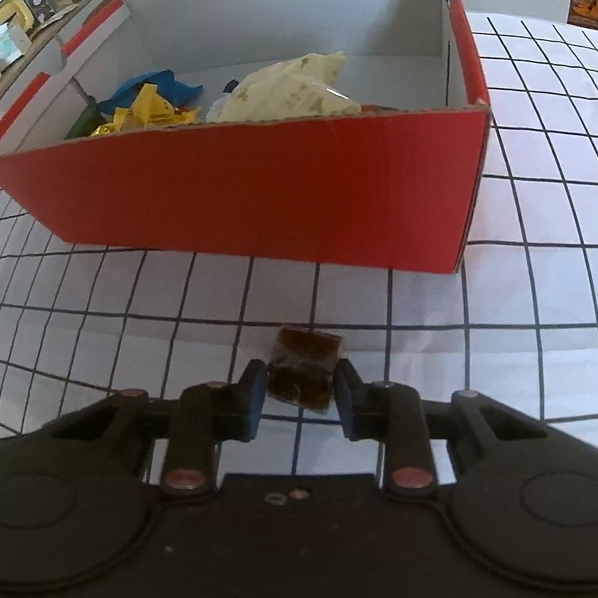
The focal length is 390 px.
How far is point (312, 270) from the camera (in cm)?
20.5
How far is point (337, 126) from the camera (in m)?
0.104
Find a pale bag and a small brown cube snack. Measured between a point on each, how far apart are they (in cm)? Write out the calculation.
Pale bag: pixel (293, 89), depth ≈ 15.6 cm
Small brown cube snack: pixel (305, 360), depth ≈ 14.2 cm
Gap in the image plane ≈ 11.4 cm
Depth gap = 15.6 − 14.2 = 1.4 cm
Distance = √(gap in the image plane² + depth gap²) = √(11.4² + 1.4²) = 11.5 cm
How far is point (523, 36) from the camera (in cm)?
26.9
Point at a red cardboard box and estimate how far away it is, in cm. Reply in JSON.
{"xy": [256, 194], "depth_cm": 14.9}
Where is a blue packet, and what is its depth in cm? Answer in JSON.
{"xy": [172, 88], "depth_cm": 25.0}
